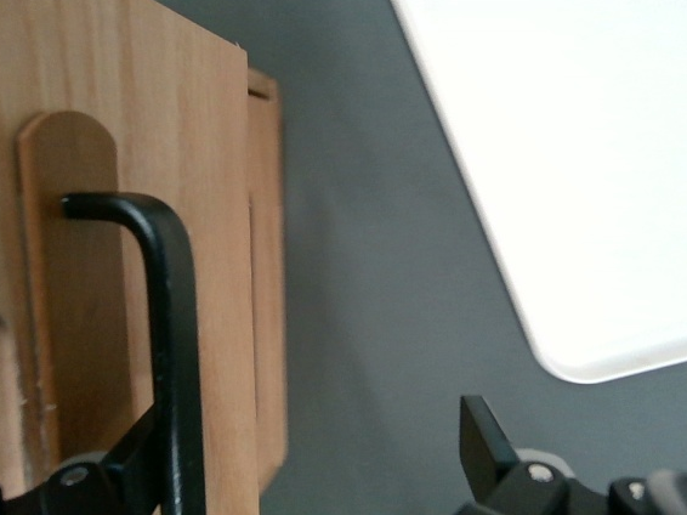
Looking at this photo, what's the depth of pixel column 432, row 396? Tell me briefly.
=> The estimated depth of pixel column 432, row 396 from the camera is 15.8 in.
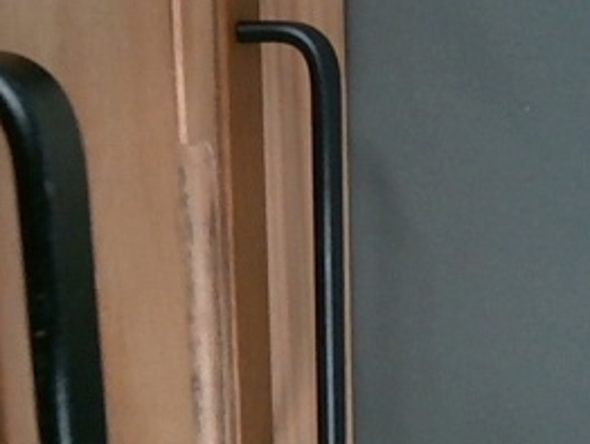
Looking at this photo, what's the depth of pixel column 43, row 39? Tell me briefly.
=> The estimated depth of pixel column 43, row 39 from the camera is 7.4 in.
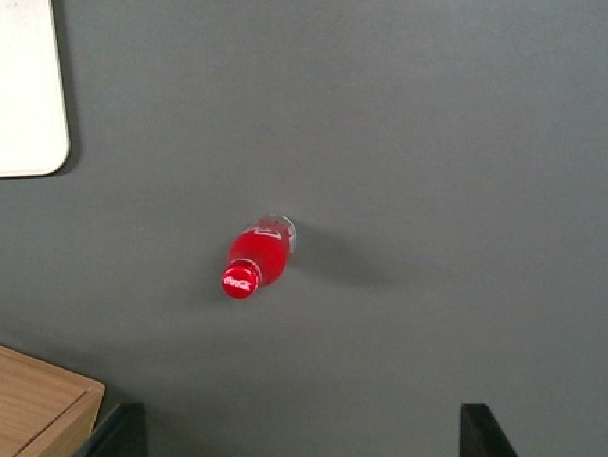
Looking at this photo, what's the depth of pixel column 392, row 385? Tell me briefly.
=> The estimated depth of pixel column 392, row 385 from the camera is 24.4 in.
